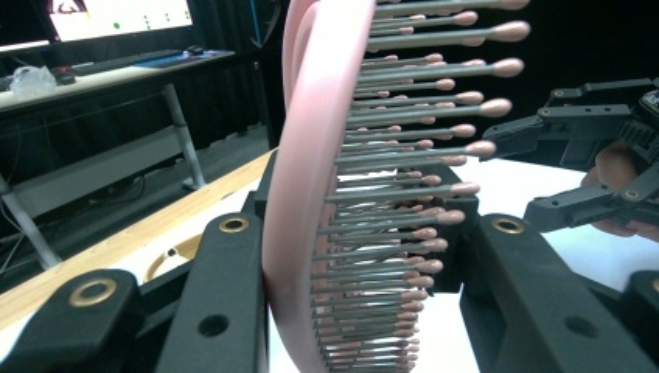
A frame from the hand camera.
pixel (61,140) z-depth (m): 1.6
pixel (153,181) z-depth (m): 2.1
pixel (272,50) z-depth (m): 1.4
